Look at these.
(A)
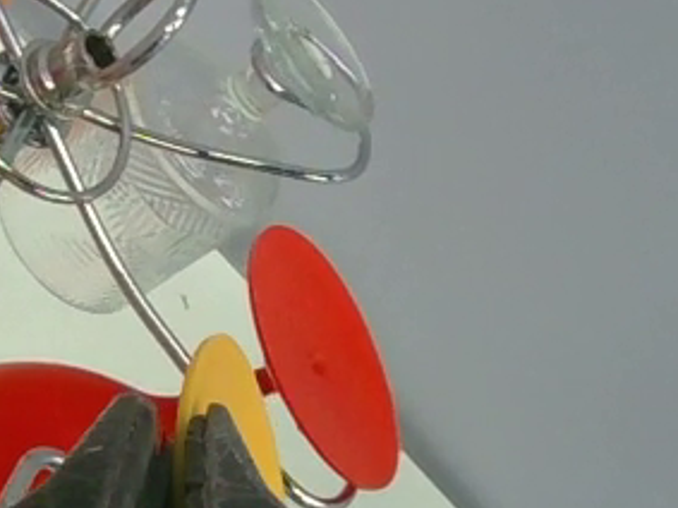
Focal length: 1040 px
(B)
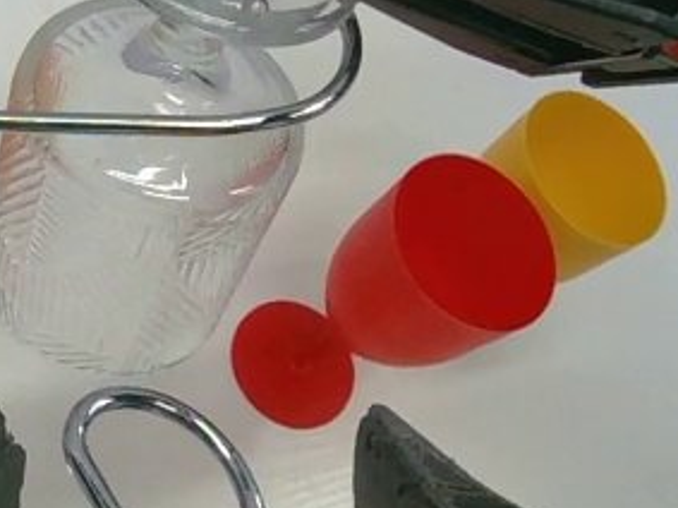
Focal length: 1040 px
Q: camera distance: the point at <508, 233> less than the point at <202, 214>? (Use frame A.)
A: No
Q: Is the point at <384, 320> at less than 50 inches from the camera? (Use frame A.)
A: Yes
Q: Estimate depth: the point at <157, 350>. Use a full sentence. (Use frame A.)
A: In camera coordinates, the point at <157, 350> has a depth of 29.3 inches.
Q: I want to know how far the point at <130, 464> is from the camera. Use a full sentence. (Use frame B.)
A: The point at <130, 464> lies at roughly 19.8 inches from the camera.
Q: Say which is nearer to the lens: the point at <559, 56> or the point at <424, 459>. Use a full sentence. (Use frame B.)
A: Looking at the point at <559, 56> and the point at <424, 459>, what sits nearer the lens is the point at <424, 459>.
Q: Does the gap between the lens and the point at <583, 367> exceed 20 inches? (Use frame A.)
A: Yes
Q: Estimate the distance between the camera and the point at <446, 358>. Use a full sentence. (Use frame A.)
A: The estimated depth of the point at <446, 358> from the camera is 36.8 inches.
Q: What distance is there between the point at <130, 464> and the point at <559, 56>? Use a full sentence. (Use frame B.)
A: The distance of the point at <130, 464> from the point at <559, 56> is about 13.2 inches.
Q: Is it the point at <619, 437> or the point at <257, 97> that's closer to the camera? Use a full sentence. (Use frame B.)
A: Between the point at <619, 437> and the point at <257, 97>, the lens is nearest to the point at <257, 97>.
